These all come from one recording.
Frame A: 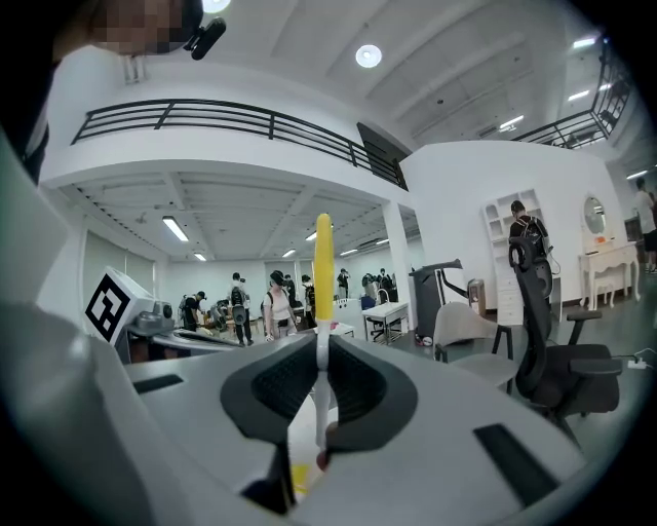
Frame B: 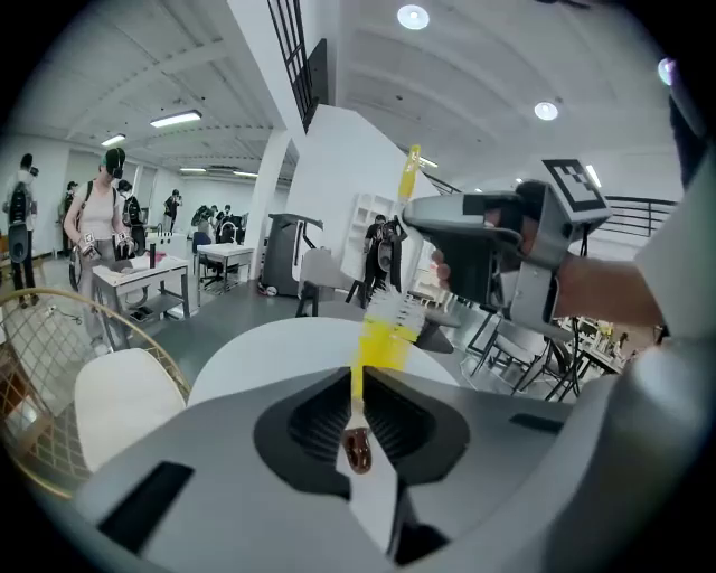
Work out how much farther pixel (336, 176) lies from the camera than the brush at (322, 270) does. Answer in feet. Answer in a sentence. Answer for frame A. The additional distance from the camera to pixel (336, 176), beyond the brush at (322, 270), is 6.3 ft.
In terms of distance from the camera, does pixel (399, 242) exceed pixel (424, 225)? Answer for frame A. No
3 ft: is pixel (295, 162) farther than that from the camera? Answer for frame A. Yes
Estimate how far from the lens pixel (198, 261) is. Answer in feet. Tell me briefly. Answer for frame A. The camera depth at pixel (198, 261) is 14.9 ft.
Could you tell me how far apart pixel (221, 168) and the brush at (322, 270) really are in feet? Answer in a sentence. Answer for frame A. The distance from pixel (221, 168) to the brush at (322, 270) is 6.4 ft.
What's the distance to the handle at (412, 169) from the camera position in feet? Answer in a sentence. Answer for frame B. The camera sees the handle at (412, 169) at a depth of 0.5 ft.
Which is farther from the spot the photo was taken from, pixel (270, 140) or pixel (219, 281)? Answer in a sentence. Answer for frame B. Between pixel (270, 140) and pixel (219, 281), the greater distance from the camera belongs to pixel (219, 281).
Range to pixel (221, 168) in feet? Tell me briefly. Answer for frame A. The camera depth at pixel (221, 168) is 4.4 ft.
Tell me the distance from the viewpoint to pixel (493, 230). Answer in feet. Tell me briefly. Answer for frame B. Pixel (493, 230) appears at a camera distance of 0.4 ft.
